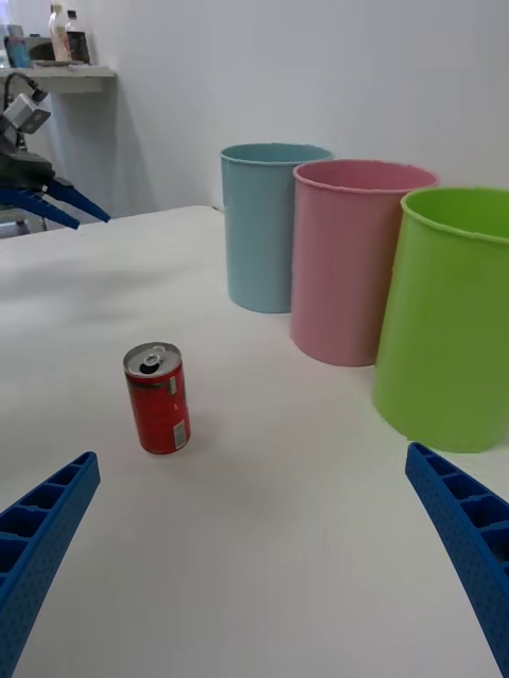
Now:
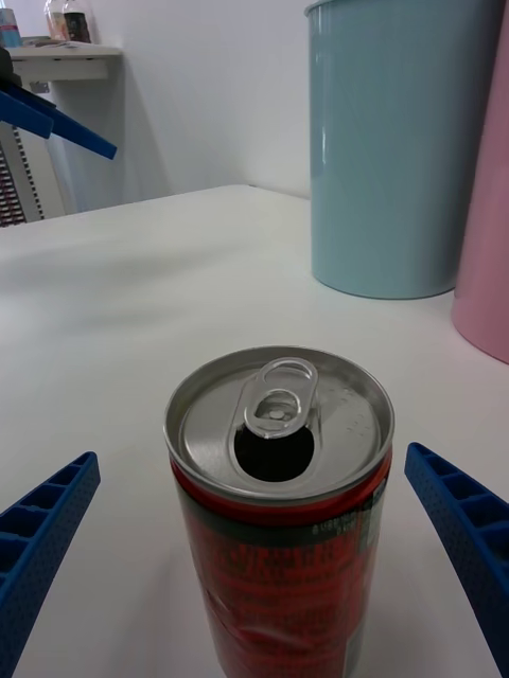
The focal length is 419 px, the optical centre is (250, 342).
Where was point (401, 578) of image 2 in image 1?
[211, 429]
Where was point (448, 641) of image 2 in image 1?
[218, 444]
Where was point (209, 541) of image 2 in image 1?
[132, 391]
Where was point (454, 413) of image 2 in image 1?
[264, 374]
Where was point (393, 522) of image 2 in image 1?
[216, 412]
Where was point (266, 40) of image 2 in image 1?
[224, 106]
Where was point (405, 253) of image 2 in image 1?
[271, 288]
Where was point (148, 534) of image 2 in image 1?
[118, 413]
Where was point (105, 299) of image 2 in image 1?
[99, 302]
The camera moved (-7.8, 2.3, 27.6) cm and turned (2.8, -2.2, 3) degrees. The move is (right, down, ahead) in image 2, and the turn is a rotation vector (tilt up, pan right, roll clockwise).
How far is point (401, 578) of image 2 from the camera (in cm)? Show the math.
Match in image 1: (211, 429)
Lens distortion: too large to triangulate
Estimated depth ≈ 16.0 cm
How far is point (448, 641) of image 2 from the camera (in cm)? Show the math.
Match in image 1: (218, 444)
Lens distortion: too large to triangulate
Estimated depth ≈ 14.1 cm
